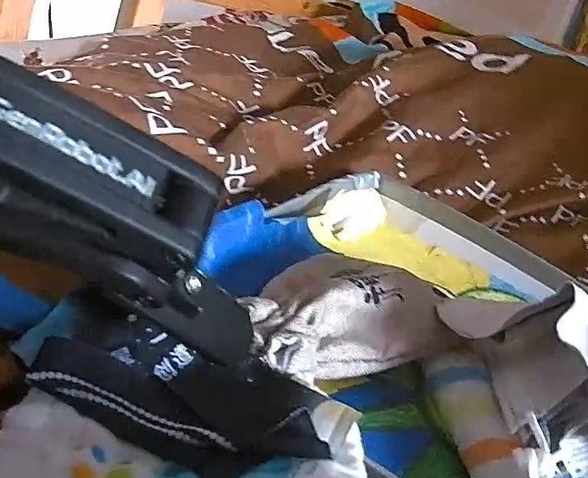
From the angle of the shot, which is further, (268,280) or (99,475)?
(268,280)

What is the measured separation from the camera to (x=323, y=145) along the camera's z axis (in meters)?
0.491

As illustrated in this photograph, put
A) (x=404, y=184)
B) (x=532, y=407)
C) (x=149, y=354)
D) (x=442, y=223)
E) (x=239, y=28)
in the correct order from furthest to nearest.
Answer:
(x=239, y=28) > (x=404, y=184) > (x=442, y=223) > (x=532, y=407) > (x=149, y=354)

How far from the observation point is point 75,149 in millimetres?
102

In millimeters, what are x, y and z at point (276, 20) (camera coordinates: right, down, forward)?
(-24, -318, 831)

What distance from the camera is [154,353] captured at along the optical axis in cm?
21.5

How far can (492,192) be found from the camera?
487 mm

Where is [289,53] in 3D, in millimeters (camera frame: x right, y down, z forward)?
(-4, -238, 743)

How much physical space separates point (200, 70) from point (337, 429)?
39.5 centimetres

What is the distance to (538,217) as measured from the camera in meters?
0.473

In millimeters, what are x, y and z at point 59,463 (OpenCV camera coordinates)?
(-71, 65, 162)

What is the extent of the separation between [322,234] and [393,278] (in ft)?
0.350

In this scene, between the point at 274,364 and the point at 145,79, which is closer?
the point at 274,364

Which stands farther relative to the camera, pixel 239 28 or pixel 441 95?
pixel 239 28

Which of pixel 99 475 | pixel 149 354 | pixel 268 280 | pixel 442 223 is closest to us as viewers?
pixel 99 475

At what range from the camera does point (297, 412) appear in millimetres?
202

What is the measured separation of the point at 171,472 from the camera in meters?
0.174

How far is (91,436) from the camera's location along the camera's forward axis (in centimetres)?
17.6

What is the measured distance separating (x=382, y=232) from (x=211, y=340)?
0.296m

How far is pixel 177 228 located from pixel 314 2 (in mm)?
962

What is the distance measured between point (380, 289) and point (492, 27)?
0.909m

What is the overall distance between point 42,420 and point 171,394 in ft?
0.158

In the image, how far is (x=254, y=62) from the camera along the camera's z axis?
2.098 ft
